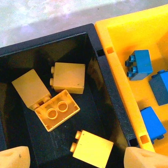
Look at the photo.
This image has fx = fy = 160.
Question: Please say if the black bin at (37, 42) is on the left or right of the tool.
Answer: left

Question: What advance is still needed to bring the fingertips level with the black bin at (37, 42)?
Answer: approx. 9.1 centimeters

